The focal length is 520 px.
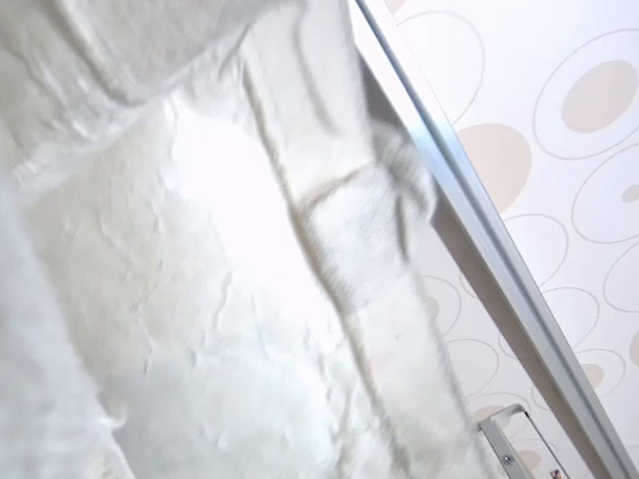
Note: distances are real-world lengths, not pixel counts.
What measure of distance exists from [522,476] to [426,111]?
27.4cm

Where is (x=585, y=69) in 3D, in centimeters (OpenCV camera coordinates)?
(20.3, -12.5, 50.9)

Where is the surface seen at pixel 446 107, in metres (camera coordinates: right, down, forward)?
(0.099, -0.102, 0.496)

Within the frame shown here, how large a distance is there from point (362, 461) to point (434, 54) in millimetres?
377

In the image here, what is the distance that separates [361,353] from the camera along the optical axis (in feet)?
0.494

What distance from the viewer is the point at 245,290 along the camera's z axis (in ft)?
0.425

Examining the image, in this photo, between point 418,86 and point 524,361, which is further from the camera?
point 524,361

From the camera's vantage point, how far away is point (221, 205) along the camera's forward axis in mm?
116

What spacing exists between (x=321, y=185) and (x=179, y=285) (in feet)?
0.131

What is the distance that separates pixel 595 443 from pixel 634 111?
1.304 feet

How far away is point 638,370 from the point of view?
726 millimetres

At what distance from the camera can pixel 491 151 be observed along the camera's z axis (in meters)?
0.529

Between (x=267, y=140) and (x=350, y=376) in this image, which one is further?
(x=350, y=376)

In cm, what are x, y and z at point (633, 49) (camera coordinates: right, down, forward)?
(23.5, -13.7, 50.9)

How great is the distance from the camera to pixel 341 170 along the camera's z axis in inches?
4.89

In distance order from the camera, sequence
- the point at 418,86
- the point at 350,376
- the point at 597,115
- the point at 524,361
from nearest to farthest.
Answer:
the point at 350,376
the point at 418,86
the point at 597,115
the point at 524,361

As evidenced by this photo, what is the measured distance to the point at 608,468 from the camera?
2.546 feet

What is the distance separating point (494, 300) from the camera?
0.624m

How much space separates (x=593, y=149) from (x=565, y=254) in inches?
4.19

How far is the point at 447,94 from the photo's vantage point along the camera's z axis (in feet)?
1.608

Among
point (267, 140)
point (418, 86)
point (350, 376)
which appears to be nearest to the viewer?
point (267, 140)

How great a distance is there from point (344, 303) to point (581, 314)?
58.4 centimetres
